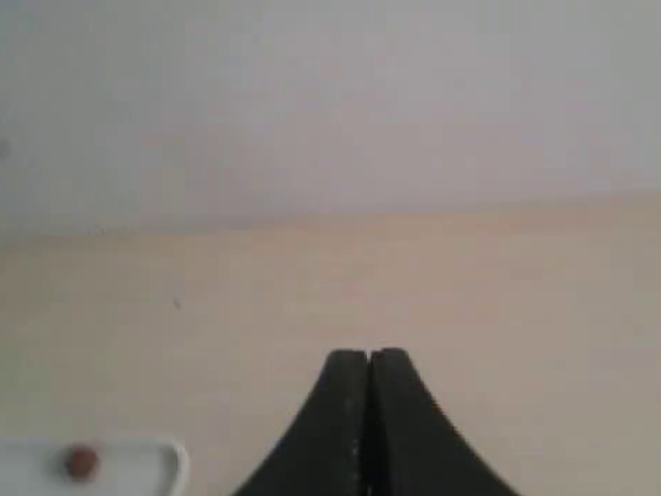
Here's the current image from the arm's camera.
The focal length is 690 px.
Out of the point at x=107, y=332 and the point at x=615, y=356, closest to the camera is the point at x=615, y=356.
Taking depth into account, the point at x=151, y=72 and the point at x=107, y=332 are 224 mm apart.
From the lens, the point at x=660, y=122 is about 556 mm away.
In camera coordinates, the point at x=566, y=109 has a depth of 554 mm.
